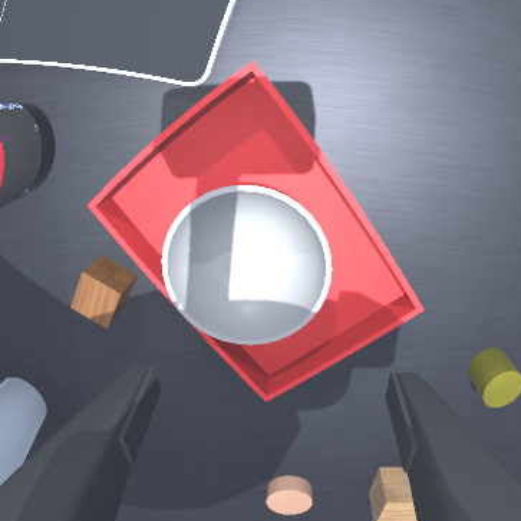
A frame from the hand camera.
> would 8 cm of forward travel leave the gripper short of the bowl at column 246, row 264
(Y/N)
Y
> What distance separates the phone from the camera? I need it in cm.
around 15.2 cm
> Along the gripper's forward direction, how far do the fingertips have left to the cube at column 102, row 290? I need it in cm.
around 8.5 cm
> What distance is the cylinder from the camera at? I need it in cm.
around 23.8 cm
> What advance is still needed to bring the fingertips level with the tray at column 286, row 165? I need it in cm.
around 11.3 cm
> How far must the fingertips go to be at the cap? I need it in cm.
around 22.7 cm
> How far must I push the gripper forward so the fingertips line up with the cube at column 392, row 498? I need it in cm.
around 7.2 cm
